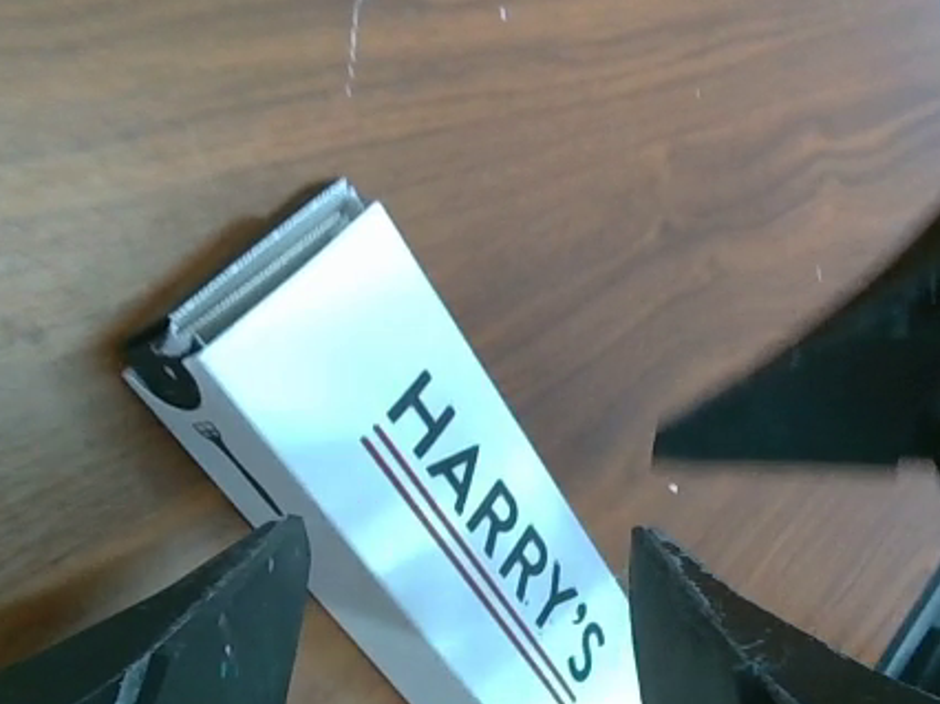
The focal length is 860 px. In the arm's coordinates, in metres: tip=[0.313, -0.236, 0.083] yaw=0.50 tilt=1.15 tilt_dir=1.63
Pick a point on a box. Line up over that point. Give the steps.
Box: at (318, 380)
Going straight down, the gripper lands at: (337, 540)
Gap right in the picture ≈ -0.007 m
Gap up in the picture ≈ 0.032 m
Picture right, in the arm's axes = (cos(yaw), sin(yaw)) = (cos(0.50), sin(0.50)) = (0.878, 0.479)
Picture up, in the arm's axes = (-sin(yaw), cos(yaw)) = (-0.479, 0.878)
Move = gap right * picture right + gap up * picture up = -0.007 * (0.878, 0.479) + 0.032 * (-0.479, 0.878) = (-0.021, 0.025) m
Goal = tip + move = (0.313, -0.236) + (-0.021, 0.025) = (0.292, -0.211) m
Length of the move = sqrt((-0.021)^2 + 0.025^2) = 0.033 m
Lined up to begin with (within 0.02 m)? 0.033 >= 0.02, so no
